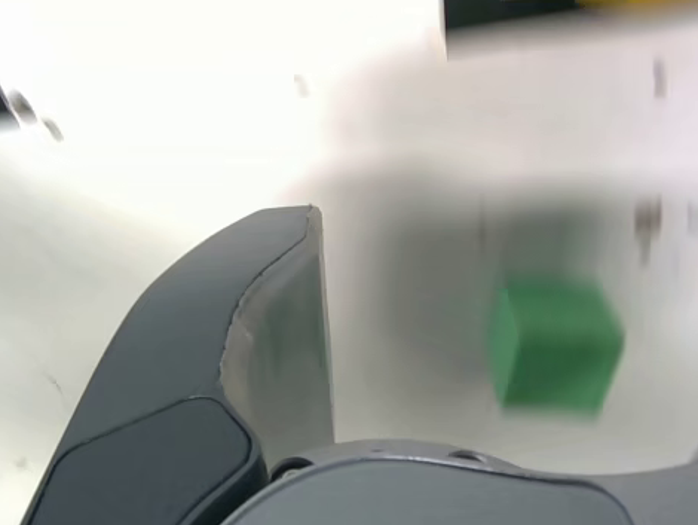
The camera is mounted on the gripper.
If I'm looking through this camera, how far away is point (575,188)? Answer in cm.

Maybe 22.8 centimetres.

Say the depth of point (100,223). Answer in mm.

244 millimetres, roughly.

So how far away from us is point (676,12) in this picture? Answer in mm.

196 millimetres, roughly.

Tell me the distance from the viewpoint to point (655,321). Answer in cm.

Looks like 25.7 centimetres.

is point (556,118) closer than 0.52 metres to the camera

Yes

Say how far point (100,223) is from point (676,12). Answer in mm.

I get 230 millimetres.

